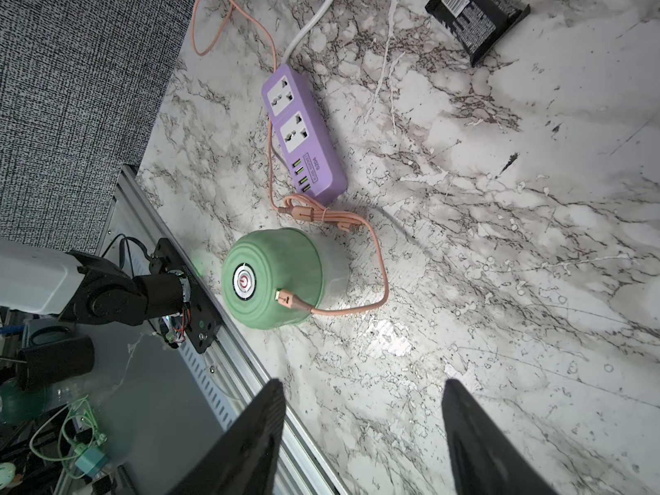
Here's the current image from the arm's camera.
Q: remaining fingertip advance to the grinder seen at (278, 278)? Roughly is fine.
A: 12 centimetres.
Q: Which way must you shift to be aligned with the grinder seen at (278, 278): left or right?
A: Left.
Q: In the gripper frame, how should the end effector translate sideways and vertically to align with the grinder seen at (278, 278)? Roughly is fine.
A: Left by 7 centimetres, down by 4 centimetres.
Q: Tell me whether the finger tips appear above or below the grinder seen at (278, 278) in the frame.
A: Below.
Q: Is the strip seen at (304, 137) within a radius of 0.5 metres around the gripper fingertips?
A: Yes.
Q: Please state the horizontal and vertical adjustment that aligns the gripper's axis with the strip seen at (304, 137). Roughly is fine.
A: Left by 7 centimetres, up by 4 centimetres.
